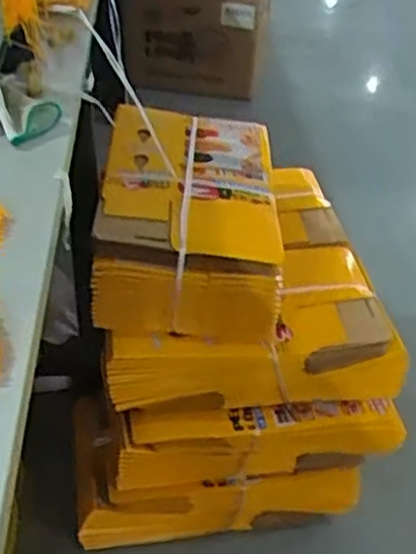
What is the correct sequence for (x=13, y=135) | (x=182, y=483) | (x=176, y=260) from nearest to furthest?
(x=13, y=135) < (x=176, y=260) < (x=182, y=483)

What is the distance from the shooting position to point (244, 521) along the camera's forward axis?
1245 mm

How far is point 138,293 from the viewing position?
1079 millimetres

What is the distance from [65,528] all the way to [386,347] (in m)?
0.631

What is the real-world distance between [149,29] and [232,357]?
156.3cm

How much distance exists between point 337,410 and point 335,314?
15.3 centimetres

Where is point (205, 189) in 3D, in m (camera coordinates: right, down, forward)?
(-0.003, -0.131, 1.178)

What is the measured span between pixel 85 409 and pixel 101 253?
0.409 m

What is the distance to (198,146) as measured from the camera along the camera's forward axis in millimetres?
1260

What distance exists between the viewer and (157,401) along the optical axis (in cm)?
112.7

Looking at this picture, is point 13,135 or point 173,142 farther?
point 173,142

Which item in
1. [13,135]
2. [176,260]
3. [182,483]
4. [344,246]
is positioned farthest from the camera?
[344,246]

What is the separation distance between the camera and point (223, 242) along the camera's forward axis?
1.213 meters

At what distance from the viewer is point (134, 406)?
1.128m

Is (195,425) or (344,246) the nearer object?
(195,425)

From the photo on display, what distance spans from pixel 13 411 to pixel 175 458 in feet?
2.169

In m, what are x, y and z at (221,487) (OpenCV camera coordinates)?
(0.021, 0.335, 1.203)

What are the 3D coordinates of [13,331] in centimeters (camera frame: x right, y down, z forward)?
(-14.4, 4.0, 57.3)

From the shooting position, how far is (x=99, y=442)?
1282mm

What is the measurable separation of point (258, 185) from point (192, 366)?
1.035 ft

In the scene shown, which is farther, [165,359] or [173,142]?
[173,142]

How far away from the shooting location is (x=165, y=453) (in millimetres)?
1131

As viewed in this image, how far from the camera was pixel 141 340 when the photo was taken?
3.641 feet
